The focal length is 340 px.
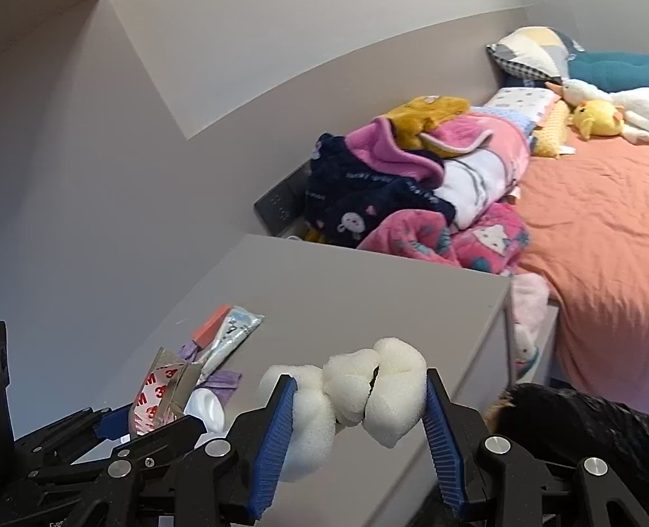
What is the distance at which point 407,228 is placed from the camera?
1.590ft

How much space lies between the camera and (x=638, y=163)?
686 mm

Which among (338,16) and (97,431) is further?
(338,16)

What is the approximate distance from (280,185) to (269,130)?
0.116 metres

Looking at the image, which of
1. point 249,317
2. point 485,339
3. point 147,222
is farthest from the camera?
point 147,222

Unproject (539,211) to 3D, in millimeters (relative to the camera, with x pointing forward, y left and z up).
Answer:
(730, -533, 143)

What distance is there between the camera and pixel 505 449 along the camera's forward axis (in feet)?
0.208

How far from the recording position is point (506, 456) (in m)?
0.062

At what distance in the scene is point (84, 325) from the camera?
18.18 inches

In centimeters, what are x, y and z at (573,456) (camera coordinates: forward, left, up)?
(25.9, -27.4, -21.0)

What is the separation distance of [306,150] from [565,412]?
667mm

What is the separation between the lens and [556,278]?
57.9 centimetres

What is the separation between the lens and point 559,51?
1.127 meters

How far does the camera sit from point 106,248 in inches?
18.79

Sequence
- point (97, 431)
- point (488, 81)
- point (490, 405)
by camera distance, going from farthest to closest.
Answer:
1. point (488, 81)
2. point (490, 405)
3. point (97, 431)

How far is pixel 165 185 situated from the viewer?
532 millimetres

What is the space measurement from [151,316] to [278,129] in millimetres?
432

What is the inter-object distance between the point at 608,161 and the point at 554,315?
2.077 ft

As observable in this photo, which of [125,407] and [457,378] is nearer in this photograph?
[125,407]

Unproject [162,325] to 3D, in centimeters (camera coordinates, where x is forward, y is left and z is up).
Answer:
(54.4, 28.6, -10.1)

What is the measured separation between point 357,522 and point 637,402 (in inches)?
29.83

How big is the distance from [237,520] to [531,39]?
6.296 feet

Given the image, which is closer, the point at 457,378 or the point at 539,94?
the point at 457,378
